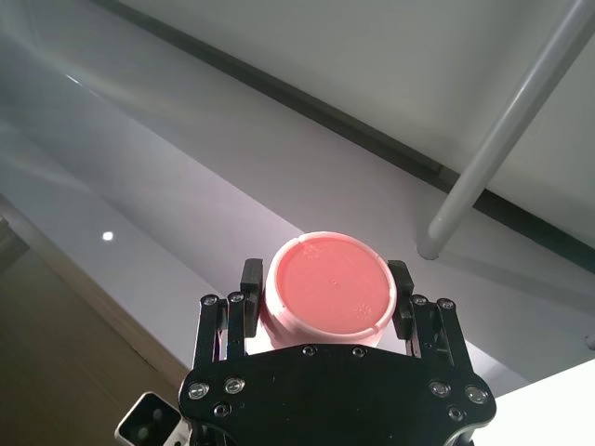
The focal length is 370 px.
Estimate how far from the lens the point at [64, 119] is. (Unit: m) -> About 1.278 meters
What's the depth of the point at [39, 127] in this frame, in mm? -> About 1493 millimeters
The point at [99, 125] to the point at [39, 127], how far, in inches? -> About 22.8 inches
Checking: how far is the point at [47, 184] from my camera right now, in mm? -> About 1509 millimeters
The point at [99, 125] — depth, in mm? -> About 1134 millimeters
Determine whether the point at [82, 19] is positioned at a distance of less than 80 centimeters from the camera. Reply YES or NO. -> NO
